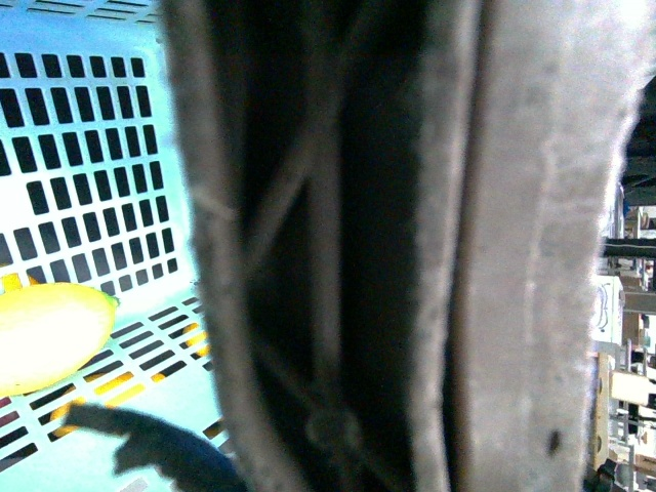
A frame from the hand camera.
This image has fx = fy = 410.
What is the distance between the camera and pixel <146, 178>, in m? Around 0.310 metres
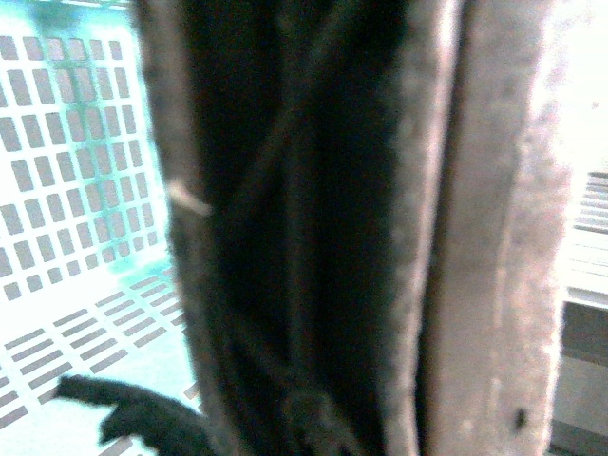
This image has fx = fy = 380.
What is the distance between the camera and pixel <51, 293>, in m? Around 0.270 metres
